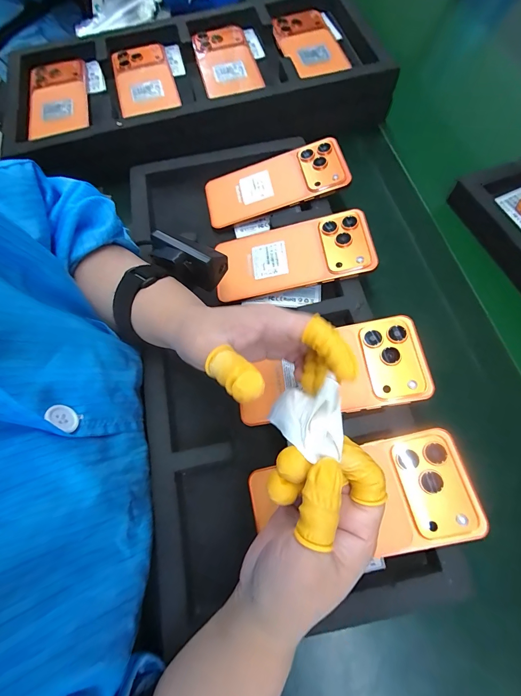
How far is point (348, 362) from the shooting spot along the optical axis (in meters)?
0.19

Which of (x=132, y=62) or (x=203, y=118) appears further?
(x=132, y=62)

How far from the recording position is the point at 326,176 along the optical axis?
0.36m

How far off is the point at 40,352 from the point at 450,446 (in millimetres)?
296

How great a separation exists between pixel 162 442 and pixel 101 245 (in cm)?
17.8

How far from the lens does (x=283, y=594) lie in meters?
0.15

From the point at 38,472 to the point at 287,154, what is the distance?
395 millimetres

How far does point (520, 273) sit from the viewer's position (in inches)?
14.02

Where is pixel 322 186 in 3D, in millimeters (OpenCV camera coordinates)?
(69, -179, 355)

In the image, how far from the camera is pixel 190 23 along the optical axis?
0.45 meters

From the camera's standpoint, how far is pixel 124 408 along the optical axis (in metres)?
0.25

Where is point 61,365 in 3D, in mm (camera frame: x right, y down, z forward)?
(-133, 12, 213)

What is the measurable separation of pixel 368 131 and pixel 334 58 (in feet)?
0.34

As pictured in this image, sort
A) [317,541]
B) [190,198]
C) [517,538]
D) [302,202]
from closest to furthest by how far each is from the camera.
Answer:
[317,541]
[517,538]
[302,202]
[190,198]

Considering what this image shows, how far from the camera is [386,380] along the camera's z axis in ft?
0.88

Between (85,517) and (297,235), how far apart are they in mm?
300

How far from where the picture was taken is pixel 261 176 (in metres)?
0.38

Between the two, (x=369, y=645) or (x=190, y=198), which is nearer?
(x=369, y=645)

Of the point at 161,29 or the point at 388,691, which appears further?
the point at 161,29

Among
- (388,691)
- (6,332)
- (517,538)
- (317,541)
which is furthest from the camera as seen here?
(517,538)

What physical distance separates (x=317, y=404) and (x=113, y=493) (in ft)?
0.47

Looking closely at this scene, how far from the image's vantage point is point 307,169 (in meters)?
0.37

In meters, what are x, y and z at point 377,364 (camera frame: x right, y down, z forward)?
(0.100, 0.014, 0.274)
